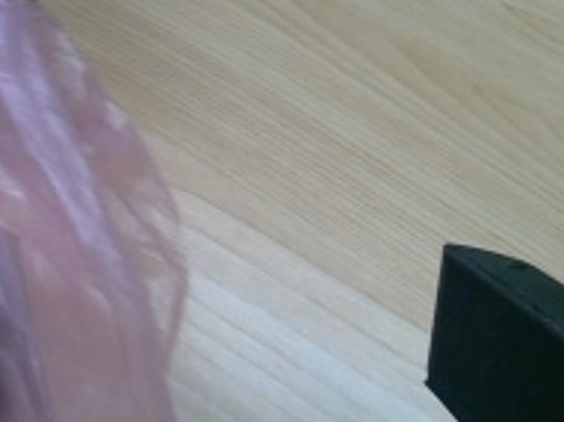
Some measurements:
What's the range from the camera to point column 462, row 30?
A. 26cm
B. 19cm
A.
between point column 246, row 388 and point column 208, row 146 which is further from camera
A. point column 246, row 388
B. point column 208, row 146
B.
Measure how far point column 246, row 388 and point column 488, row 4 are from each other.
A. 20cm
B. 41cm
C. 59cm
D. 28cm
A.
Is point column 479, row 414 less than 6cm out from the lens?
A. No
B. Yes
A.
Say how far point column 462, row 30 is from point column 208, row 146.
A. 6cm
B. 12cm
B.
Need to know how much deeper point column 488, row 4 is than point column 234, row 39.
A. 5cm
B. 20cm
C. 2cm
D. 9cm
A.
